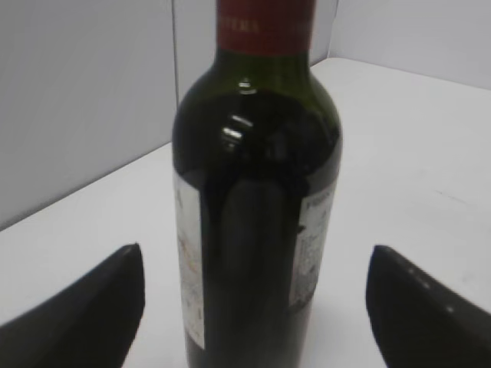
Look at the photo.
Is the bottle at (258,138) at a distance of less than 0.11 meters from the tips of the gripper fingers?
yes
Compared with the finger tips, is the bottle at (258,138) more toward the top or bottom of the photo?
top
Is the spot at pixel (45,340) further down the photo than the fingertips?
yes
